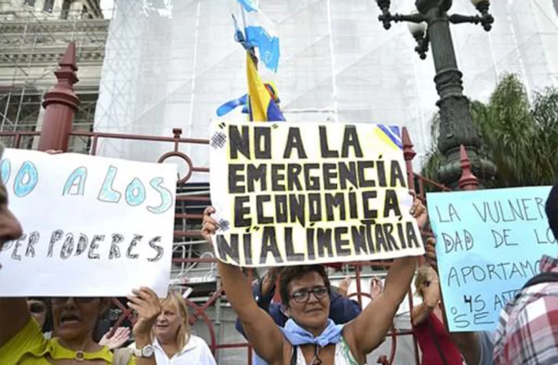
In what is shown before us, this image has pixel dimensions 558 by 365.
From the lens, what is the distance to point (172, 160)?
11.0 m

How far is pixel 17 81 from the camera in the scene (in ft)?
53.8

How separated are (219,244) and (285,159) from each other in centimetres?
52

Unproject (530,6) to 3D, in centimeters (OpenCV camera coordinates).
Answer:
(655, -459, 1298)

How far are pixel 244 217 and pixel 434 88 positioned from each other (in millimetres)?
11097

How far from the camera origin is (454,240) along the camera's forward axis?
2.45m

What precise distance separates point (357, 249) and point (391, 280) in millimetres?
186

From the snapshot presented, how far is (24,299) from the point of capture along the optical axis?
1.77 meters

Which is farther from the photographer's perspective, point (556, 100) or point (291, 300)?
point (556, 100)

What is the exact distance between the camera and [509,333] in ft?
4.51

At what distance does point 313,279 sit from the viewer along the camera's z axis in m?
2.00

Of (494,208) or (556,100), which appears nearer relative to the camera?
(494,208)

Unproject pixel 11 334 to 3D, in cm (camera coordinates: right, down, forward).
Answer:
(-87, 49, 162)

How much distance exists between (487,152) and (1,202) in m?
10.6

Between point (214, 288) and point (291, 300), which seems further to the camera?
point (214, 288)

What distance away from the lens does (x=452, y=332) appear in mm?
2254

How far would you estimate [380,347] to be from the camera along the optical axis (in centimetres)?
722

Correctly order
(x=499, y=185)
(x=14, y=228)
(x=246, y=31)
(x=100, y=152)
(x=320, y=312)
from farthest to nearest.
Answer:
1. (x=100, y=152)
2. (x=499, y=185)
3. (x=246, y=31)
4. (x=320, y=312)
5. (x=14, y=228)

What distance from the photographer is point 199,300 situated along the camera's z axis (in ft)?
35.2

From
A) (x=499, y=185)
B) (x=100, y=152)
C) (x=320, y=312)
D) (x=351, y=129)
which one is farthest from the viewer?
(x=100, y=152)

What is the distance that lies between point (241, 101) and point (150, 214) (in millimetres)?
3239

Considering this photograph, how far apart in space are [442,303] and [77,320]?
5.43ft

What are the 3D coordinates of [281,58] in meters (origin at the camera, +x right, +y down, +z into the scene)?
(0.07, -3.09, 12.44)
